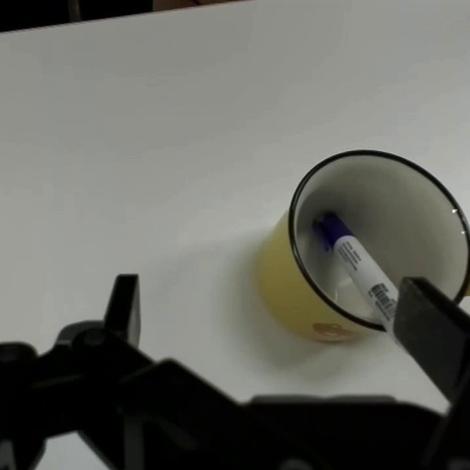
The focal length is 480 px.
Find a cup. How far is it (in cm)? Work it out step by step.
Location: (394, 204)
Endpoints: (257, 281), (458, 205)
Span in pixels = √((458 - 257)² + (281 - 205)²) = 215 px
Physical span ≈ 11.9 cm
Depth = focal length × physical span / span in pixels = 480 × 11.9 / 215 = 26.6 cm
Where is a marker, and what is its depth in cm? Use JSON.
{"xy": [379, 292], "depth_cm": 22.8}
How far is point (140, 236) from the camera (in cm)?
31.8
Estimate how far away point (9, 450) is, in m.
0.083
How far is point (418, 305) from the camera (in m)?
0.146
